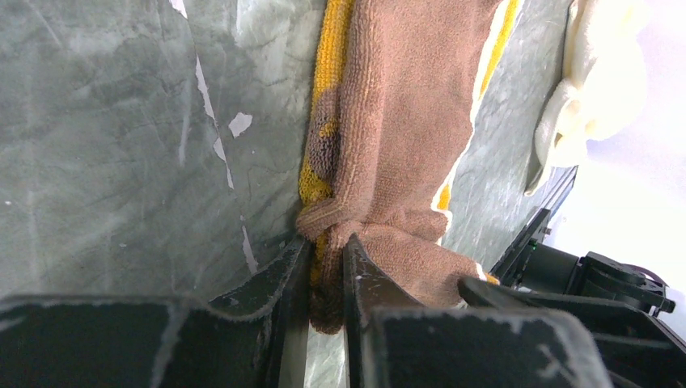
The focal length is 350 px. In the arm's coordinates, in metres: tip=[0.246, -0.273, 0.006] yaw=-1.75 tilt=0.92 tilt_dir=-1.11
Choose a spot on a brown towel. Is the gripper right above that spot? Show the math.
Brown towel: at (415, 40)
Spot straight below the gripper: (313, 230)
Offset right in the image: about 0.044 m
Offset up in the image: about 0.078 m
Image right, in the arm's axes = (cos(yaw), sin(yaw)) = (cos(-1.75), sin(-1.75)) = (-0.178, -0.984)
Image up, in the arm's axes = (-sin(yaw), cos(yaw)) = (0.984, -0.178)
Move = offset right * image right + offset up * image up = 0.044 * (-0.178, -0.984) + 0.078 * (0.984, -0.178) = (0.069, -0.057) m
New position = tip + move = (0.246, -0.273) + (0.069, -0.057) = (0.315, -0.330) m
Distance to move = sqrt(0.069^2 + (-0.057)^2) = 0.089 m
Lined up (within 0.02 m)? 0.089 >= 0.02, so no
